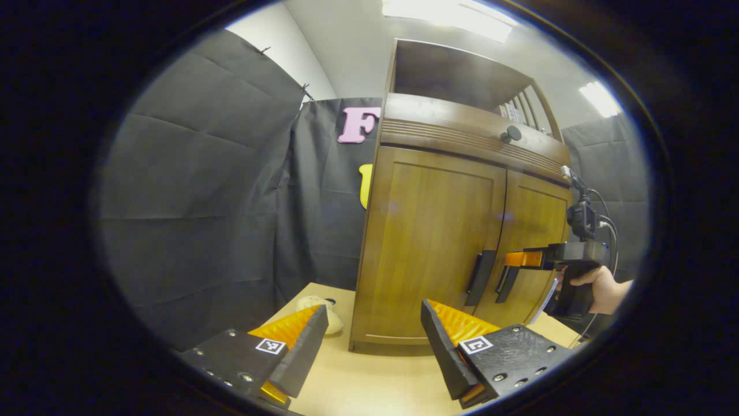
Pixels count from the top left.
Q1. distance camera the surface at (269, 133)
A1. 888 mm

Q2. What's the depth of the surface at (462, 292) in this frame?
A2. 334 mm

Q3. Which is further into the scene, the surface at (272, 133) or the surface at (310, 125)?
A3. the surface at (310, 125)

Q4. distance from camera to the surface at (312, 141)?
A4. 1041 mm

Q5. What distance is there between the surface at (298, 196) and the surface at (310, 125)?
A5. 537 mm

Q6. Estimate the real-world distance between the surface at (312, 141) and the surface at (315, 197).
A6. 406 mm

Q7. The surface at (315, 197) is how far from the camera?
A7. 1038 mm

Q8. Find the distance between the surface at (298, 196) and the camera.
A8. 1027 mm

